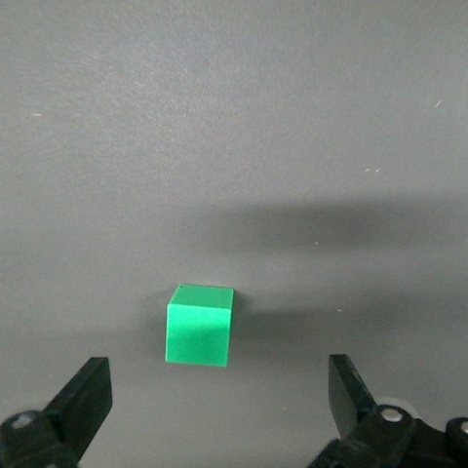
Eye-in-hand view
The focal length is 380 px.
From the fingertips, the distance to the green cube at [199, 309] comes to 49 millimeters.
